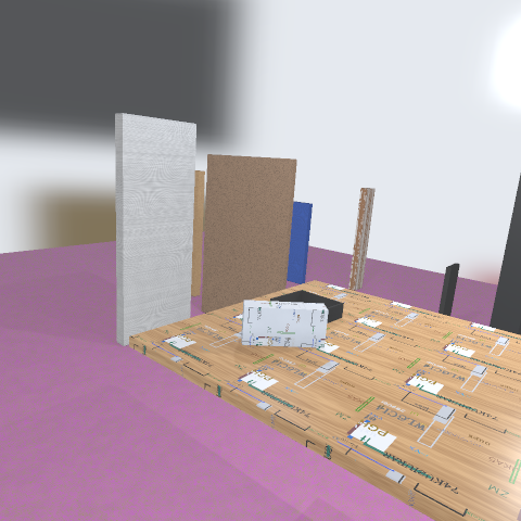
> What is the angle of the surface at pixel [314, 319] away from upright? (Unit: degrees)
0 deg
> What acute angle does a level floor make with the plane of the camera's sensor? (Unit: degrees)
77 deg
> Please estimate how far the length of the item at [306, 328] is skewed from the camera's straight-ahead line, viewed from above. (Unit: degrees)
85 deg
